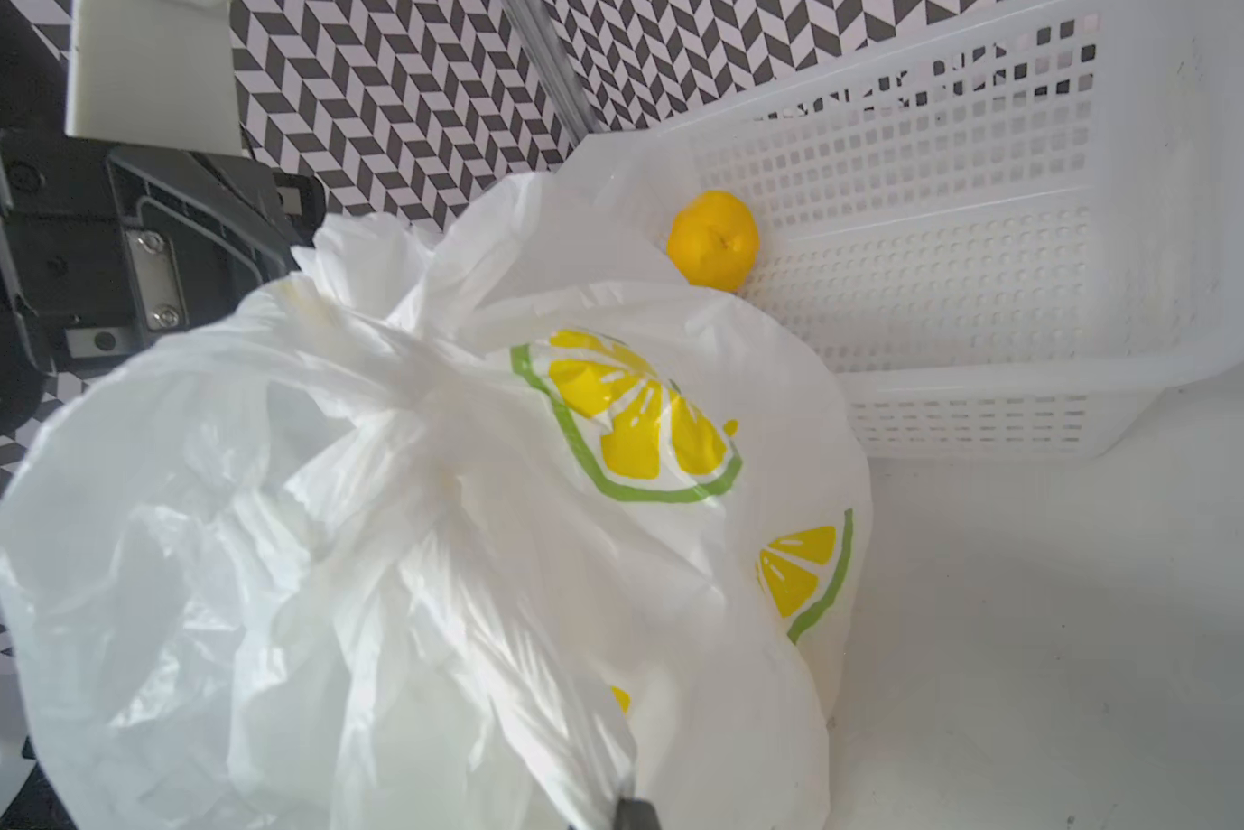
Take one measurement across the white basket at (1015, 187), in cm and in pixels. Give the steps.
Actual size ≈ 25.7 cm
Edges: (896, 42), (1030, 456)
Apparent size = √((1030 - 896)² + (456 - 42)²) = 435 px
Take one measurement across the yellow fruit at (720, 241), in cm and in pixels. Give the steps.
Actual size ≈ 6.9 cm
Edges: (673, 226), (757, 254)
Apparent size = √((757 - 673)² + (254 - 226)²) = 89 px
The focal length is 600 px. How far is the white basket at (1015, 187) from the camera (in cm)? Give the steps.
Depth = focal length × actual size / apparent size = 600 × 25.7 / 435 = 35.4 cm
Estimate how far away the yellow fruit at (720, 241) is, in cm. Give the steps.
Depth = focal length × actual size / apparent size = 600 × 6.9 / 89 = 46.5 cm
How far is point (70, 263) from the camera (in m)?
0.191
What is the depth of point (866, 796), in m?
0.272
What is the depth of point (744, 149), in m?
0.459
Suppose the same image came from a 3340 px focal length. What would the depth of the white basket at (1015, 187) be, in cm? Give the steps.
Depth = focal length × actual size / apparent size = 3340 × 25.7 / 435 = 197.3 cm
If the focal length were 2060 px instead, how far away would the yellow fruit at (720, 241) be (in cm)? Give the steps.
Depth = focal length × actual size / apparent size = 2060 × 6.9 / 89 = 159.7 cm
